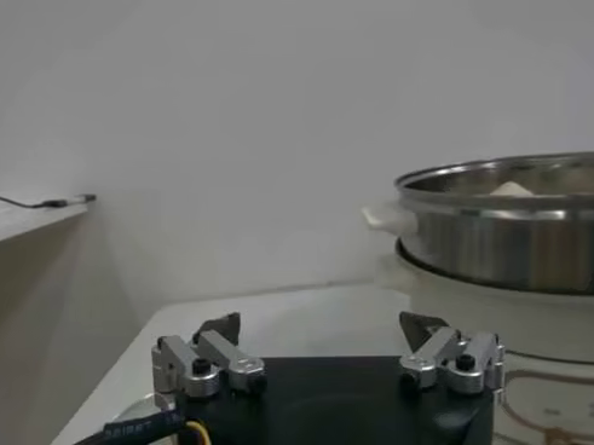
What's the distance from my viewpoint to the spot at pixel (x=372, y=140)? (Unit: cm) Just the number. 69.5
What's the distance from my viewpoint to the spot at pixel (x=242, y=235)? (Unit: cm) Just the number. 73.0
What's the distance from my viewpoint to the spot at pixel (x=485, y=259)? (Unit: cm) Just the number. 30.4
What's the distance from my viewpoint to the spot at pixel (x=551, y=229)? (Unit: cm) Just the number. 27.1
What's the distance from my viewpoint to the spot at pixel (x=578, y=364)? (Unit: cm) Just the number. 28.8
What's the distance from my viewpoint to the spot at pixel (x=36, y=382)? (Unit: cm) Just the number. 78.8
